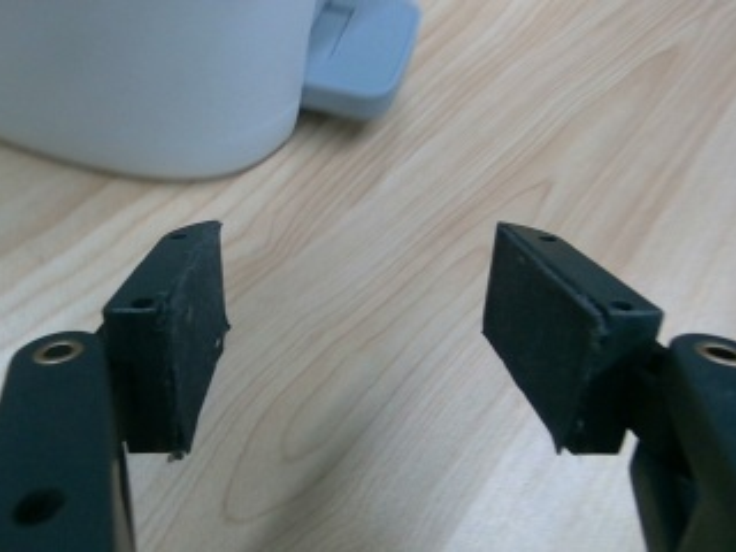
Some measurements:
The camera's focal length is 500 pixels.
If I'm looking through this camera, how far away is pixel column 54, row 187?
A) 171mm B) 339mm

A

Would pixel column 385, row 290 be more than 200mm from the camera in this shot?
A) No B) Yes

A

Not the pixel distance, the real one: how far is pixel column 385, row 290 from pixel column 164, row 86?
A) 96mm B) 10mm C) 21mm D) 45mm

A

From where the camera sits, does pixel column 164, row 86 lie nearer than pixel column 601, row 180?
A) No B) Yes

B

